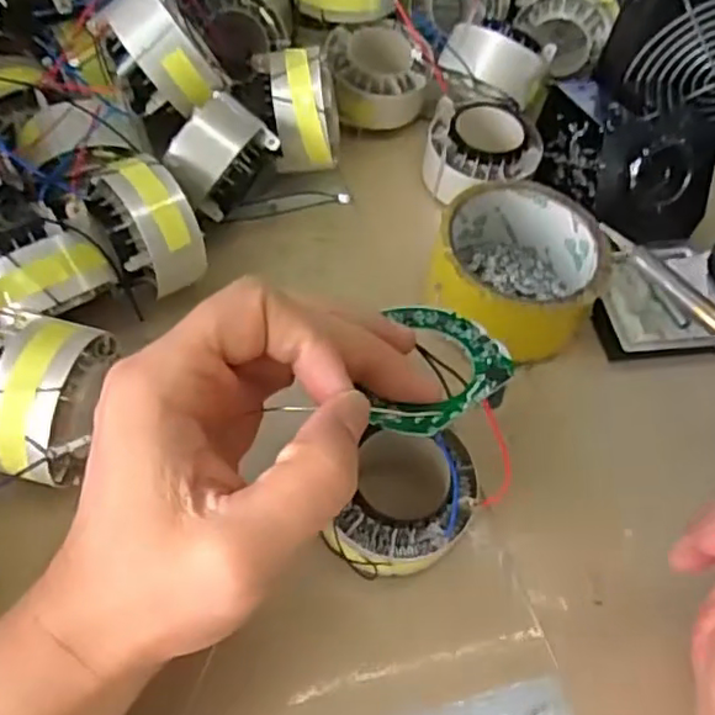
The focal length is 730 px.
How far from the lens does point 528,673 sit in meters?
0.29

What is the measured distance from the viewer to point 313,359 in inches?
8.88

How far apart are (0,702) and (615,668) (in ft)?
0.75

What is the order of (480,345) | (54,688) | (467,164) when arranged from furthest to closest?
(467,164)
(480,345)
(54,688)

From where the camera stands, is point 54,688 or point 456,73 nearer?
point 54,688

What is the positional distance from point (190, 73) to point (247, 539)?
258 mm

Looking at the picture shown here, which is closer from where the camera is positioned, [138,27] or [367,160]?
[138,27]

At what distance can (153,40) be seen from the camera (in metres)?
0.35

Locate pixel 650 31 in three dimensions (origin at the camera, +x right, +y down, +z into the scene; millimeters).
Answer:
(163, -181, 403)

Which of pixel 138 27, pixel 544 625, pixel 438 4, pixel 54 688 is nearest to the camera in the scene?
pixel 54 688

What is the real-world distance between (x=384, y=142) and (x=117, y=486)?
0.32 m

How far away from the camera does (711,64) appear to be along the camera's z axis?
1.380ft

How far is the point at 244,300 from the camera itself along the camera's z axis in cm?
21.8

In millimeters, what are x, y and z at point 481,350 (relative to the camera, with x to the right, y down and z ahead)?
(46, -3, 271)

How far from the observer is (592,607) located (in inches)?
12.13

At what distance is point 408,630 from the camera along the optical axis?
30.0cm

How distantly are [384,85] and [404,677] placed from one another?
0.32 meters

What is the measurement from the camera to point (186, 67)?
355mm

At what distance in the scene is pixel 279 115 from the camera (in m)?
0.39

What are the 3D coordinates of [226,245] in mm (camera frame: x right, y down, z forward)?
(-71, -61, 395)

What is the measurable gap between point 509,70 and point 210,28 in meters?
0.17

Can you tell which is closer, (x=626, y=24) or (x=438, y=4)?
(x=626, y=24)

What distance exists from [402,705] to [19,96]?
1.116 ft
